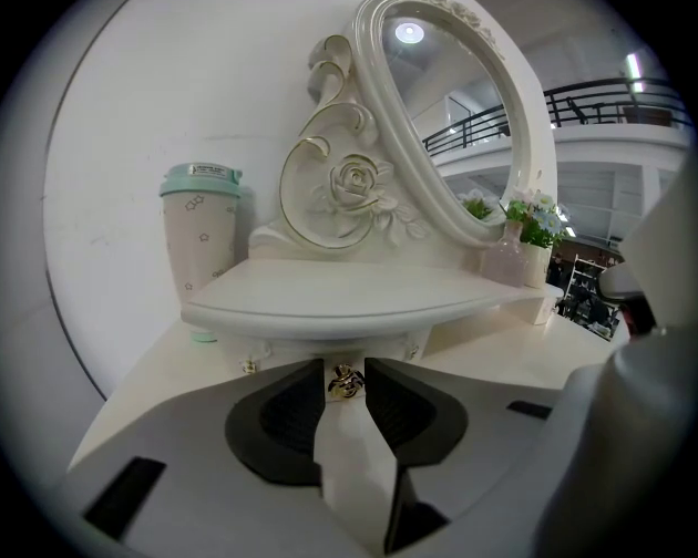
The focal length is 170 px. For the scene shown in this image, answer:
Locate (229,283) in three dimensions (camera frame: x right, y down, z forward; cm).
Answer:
(-9.2, 0.4, 11.3)

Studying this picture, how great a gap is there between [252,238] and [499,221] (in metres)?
0.411

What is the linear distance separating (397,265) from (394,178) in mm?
118

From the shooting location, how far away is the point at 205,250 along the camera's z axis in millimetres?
129

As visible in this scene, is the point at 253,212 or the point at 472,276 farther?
the point at 472,276

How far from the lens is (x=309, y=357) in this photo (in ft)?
0.336

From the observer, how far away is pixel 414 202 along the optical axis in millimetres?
210

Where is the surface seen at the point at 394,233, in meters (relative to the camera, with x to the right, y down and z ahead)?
(0.062, -0.062, 0.217)

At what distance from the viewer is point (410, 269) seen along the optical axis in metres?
0.188

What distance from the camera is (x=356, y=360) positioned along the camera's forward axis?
0.358 feet

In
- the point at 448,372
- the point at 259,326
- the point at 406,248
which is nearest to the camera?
the point at 259,326

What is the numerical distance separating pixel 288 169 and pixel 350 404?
23.3 centimetres

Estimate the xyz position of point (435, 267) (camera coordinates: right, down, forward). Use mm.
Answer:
(144, -19, 260)

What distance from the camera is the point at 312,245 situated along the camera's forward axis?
18.9 centimetres

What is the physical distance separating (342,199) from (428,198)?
12.1 centimetres

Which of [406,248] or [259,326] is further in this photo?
[406,248]

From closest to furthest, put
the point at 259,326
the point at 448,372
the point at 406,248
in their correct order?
the point at 259,326
the point at 448,372
the point at 406,248

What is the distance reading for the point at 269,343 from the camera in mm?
98

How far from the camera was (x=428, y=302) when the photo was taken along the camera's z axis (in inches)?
4.26

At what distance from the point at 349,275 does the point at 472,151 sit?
4.348m

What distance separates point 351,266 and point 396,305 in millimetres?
101

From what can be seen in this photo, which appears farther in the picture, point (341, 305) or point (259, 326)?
point (341, 305)

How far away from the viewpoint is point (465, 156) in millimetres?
2620
